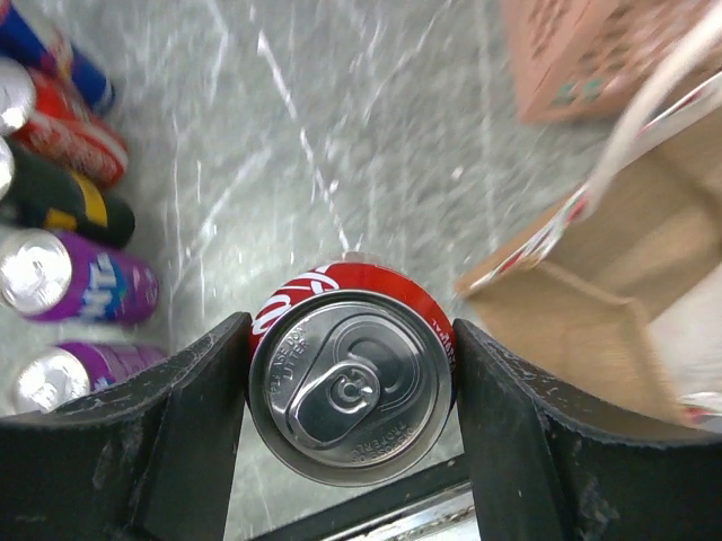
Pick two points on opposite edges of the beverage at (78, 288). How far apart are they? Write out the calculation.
True size ≈ 5.4 cm
Opposite edges: (77, 317), (80, 238)
Apparent size = √((80 - 77)² + (317 - 238)²) = 79 px
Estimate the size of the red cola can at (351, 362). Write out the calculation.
True size ≈ 6.2 cm
Opposite edges: (351, 260), (351, 485)
Apparent size = 485 - 260 = 225 px
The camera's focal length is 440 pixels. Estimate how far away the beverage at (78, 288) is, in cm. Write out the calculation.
Depth = focal length × true size / apparent size = 440 × 5.4 / 79 = 30.1 cm
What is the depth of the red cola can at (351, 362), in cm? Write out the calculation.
Depth = focal length × true size / apparent size = 440 × 6.2 / 225 = 12.1 cm
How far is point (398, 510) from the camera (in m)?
0.36
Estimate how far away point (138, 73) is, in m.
0.43
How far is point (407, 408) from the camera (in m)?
0.12
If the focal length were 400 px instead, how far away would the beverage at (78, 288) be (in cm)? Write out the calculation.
Depth = focal length × true size / apparent size = 400 × 5.4 / 79 = 27.3 cm
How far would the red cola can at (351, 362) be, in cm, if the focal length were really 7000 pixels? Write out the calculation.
Depth = focal length × true size / apparent size = 7000 × 6.2 / 225 = 192.9 cm
